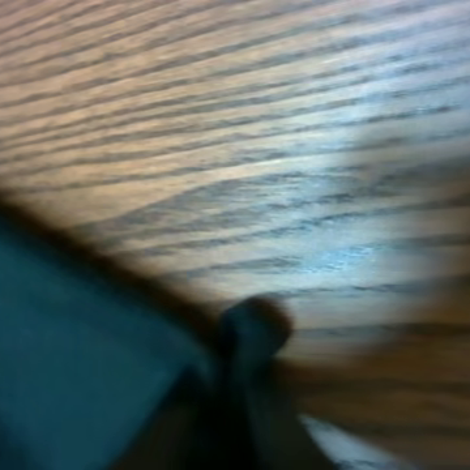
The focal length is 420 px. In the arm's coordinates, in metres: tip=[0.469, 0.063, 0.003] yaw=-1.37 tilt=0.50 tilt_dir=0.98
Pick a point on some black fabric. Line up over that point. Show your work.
Black fabric: pixel (3, 360)
Spot straight below the gripper: (235, 375)
Gap right in the picture ≈ -0.083 m
Gap up in the picture ≈ -0.011 m (measured in the arm's xy plane; from this camera angle, the point appears above the landing spot)
Picture right, in the arm's axes = (cos(yaw), sin(yaw)) = (cos(-1.37), sin(-1.37)) = (0.199, -0.980)
Picture up, in the arm's axes = (-sin(yaw), cos(yaw)) = (0.980, 0.199)
Move = gap right × picture right + gap up × picture up = -0.083 × (0.199, -0.980) + (-0.011) × (0.980, 0.199) = (-0.027, 0.079) m
Goal = tip + move = (0.469, 0.063) + (-0.027, 0.079) = (0.442, 0.142) m
Length of the move = √((-0.027)² + 0.079²) = 0.083 m
Lined up before the move (within 0.02 m)? 0.083 ≥ 0.02, so no
